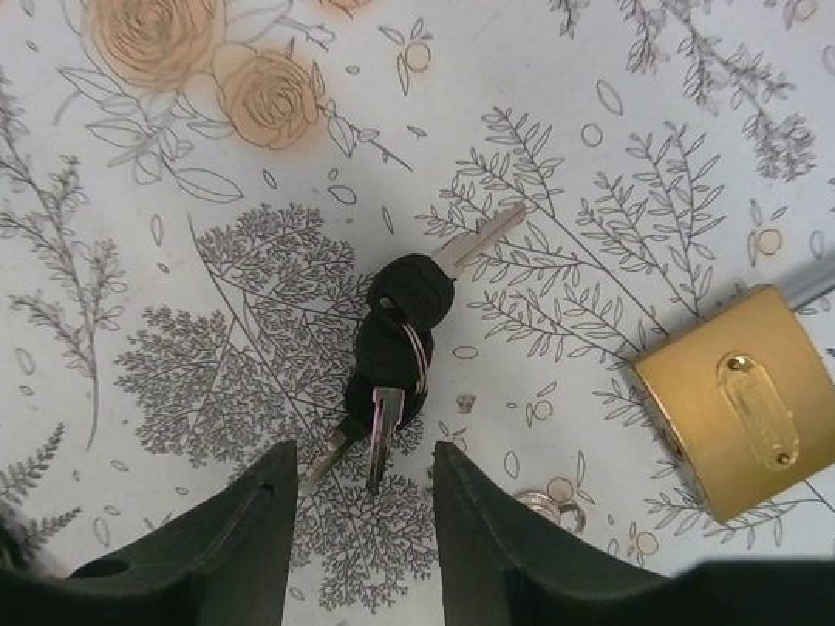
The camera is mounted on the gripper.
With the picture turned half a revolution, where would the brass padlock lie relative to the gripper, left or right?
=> Left
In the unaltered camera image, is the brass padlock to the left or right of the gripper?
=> Right
